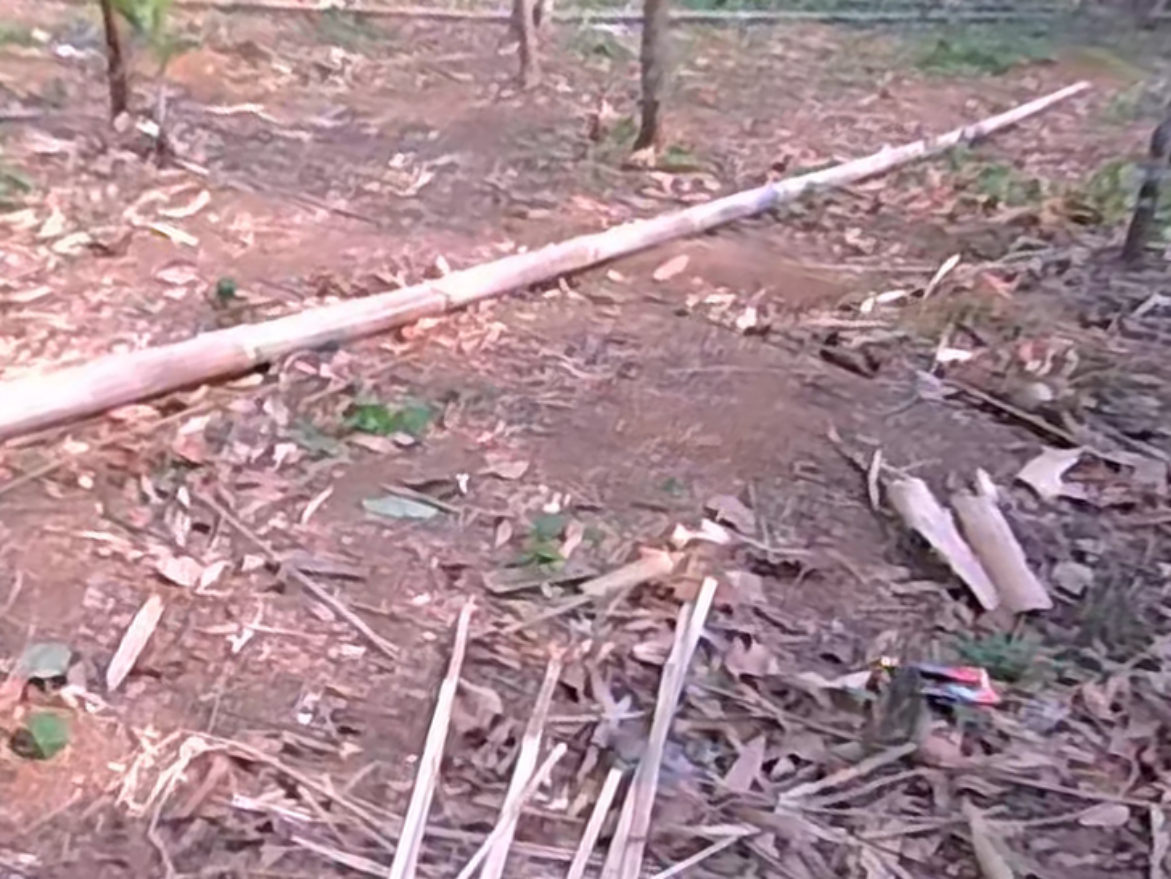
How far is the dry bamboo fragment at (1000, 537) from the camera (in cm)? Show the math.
Edges: (978, 469), (1046, 610)
Physical span: about 21.1 cm
Span in pixels = sqrt((1046 - 978)^2 + (610 - 469)^2) = 157 px
Focal length: about 1190 px
Depth = focal length * physical span / span in pixels = 1190 * 21.1 / 157 = 159.9 cm
